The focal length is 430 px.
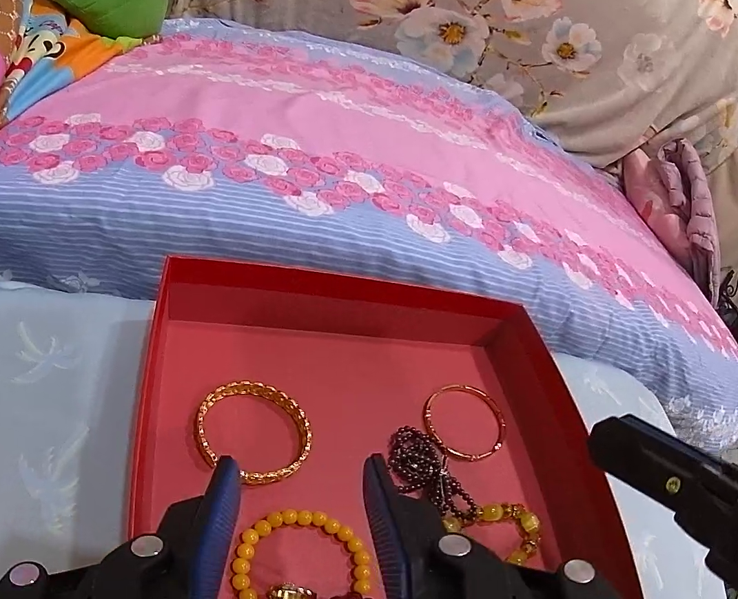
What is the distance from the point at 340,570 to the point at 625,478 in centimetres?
12.9

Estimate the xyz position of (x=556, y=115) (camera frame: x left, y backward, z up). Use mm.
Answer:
(-529, -1013, 514)

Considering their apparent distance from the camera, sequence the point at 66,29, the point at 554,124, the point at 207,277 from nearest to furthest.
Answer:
the point at 207,277
the point at 66,29
the point at 554,124

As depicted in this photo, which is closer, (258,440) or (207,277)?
(258,440)

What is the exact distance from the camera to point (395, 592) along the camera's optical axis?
0.070 m

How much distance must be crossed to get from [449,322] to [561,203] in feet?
1.482

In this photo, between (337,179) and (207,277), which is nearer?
(207,277)

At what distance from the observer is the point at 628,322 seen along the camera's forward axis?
41.7cm

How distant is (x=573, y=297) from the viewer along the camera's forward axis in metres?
0.384

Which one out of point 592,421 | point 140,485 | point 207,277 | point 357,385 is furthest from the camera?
point 592,421

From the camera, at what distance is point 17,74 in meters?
0.275

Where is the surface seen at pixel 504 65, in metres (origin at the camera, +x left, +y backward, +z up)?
(-0.366, -0.937, 0.606)

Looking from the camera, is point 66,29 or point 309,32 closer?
point 66,29

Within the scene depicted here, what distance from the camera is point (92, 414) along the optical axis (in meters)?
0.172

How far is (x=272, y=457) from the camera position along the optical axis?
0.636 feet

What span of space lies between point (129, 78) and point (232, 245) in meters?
0.341

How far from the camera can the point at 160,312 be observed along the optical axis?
17.9 cm

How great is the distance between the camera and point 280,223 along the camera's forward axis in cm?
28.6

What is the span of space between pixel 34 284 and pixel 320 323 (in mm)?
201

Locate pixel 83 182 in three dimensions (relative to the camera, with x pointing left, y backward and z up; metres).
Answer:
(0.195, -0.243, 0.091)

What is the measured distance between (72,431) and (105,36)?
0.639 metres

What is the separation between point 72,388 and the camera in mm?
177

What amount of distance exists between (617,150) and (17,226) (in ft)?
4.234
